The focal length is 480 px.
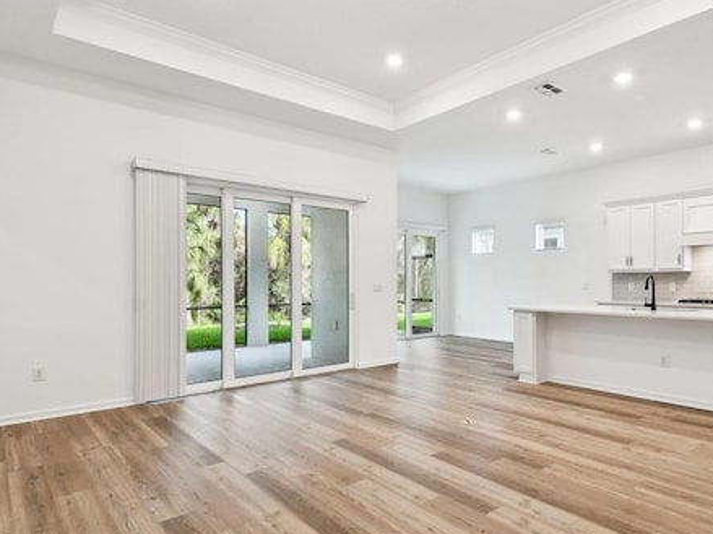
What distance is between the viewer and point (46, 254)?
4.66 m

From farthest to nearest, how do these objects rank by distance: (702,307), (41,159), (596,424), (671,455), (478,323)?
(478,323) > (702,307) > (41,159) > (596,424) > (671,455)

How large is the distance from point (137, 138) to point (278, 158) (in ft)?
4.99

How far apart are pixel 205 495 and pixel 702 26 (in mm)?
4748

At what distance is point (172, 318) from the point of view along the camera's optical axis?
5167mm

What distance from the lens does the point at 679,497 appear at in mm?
2453

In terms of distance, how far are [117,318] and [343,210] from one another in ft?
9.78

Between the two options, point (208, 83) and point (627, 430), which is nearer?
point (627, 430)

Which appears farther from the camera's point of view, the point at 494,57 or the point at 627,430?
the point at 494,57

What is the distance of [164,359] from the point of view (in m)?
5.11

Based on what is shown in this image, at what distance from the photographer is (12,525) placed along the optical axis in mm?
2608

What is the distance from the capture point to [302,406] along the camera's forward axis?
4.66 meters

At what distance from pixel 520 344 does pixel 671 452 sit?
2464mm

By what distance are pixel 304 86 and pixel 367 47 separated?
3.48 feet

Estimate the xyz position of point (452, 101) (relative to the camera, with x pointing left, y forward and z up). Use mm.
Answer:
(-1092, 5359, 1850)

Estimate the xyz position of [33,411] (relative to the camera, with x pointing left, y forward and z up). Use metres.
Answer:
(2.78, 4.54, -1.27)

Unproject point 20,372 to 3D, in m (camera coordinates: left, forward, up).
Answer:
(2.86, 4.51, -0.92)

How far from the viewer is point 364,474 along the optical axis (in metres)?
2.99

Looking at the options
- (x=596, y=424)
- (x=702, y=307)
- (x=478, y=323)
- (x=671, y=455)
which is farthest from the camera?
(x=478, y=323)

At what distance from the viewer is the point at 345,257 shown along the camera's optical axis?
6.61 metres

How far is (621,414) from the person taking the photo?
4.02 m

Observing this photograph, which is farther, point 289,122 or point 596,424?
point 289,122

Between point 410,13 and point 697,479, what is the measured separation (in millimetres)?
3998
